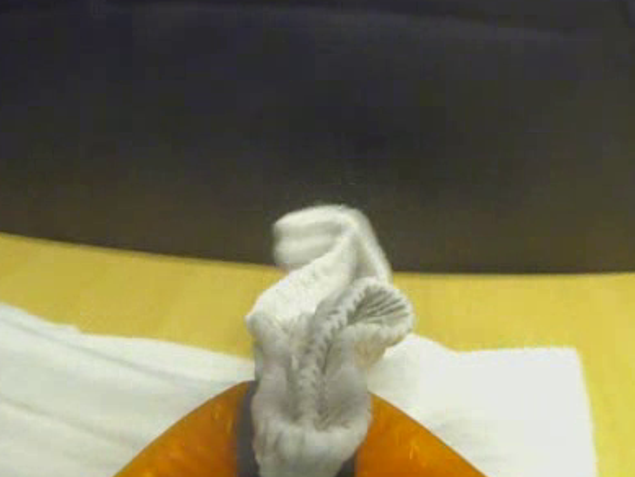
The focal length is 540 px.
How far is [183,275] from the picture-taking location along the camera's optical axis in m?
0.425

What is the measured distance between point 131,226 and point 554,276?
1.171ft

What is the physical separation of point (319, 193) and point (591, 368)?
24.1 cm

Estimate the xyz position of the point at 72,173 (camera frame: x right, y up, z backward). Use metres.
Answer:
(-0.195, 0.053, -0.383)

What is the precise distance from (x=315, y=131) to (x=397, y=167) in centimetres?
6.3

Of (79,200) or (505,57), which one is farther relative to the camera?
(79,200)

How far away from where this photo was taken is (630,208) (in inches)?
14.05

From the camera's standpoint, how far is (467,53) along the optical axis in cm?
28.5

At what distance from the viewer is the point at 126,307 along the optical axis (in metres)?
0.388

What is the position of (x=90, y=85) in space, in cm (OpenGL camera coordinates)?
(-15.6, 11.4, -32.0)

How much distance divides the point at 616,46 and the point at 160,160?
1.066ft

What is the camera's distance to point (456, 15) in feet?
0.881

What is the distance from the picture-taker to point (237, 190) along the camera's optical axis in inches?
14.91

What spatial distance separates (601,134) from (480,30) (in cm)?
12.3

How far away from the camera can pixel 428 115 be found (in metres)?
0.318

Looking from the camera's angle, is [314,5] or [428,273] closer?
[314,5]

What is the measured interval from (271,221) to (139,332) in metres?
0.138

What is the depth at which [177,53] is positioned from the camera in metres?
0.299

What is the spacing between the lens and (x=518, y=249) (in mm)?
397

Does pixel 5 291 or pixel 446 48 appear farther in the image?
pixel 5 291

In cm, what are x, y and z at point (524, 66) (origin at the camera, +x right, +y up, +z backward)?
(12.9, 11.5, -28.6)
